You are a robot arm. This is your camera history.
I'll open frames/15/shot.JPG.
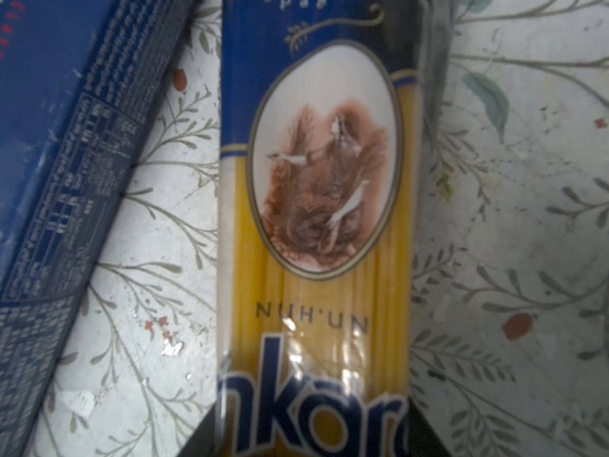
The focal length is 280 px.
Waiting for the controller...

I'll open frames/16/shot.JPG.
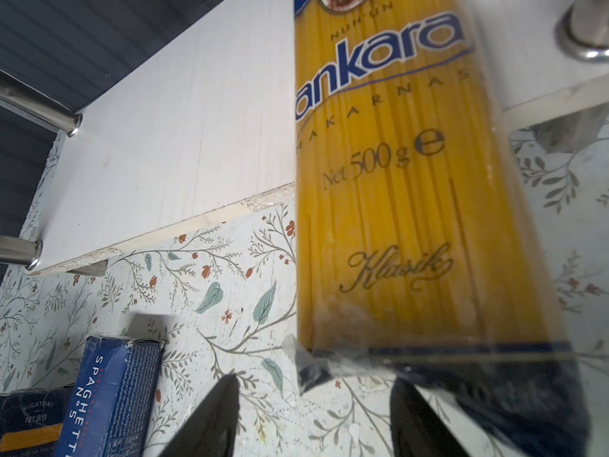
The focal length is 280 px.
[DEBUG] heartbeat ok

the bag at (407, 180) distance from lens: 3.6 inches
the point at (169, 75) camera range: 10.6 inches
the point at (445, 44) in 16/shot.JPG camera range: 3.9 inches
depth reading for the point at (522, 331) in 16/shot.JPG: 2.6 inches
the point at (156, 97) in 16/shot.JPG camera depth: 10.6 inches
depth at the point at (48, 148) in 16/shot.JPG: 26.4 inches
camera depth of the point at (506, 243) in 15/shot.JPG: 3.9 inches
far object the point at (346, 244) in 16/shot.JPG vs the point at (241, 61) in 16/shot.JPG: the point at (241, 61) in 16/shot.JPG
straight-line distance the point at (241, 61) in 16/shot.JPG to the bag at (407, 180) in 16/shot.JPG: 6.9 inches
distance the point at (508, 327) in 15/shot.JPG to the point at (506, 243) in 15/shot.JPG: 1.1 inches
